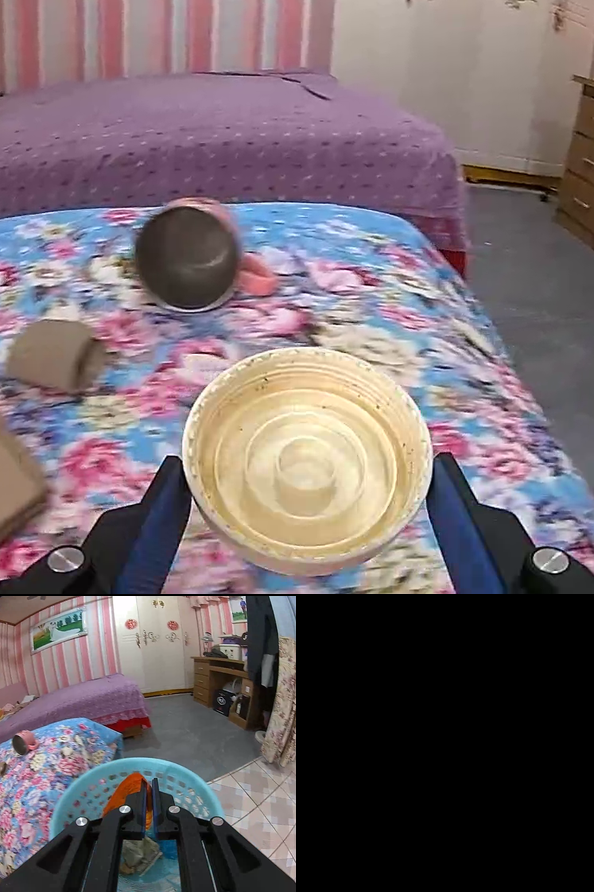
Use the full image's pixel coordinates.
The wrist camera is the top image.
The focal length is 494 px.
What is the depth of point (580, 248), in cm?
188.8
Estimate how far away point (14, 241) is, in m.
0.406
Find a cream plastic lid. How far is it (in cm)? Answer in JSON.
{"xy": [307, 466], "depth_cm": 11.9}
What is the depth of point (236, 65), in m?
2.525
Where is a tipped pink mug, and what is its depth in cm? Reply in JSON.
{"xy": [191, 259], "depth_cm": 35.3}
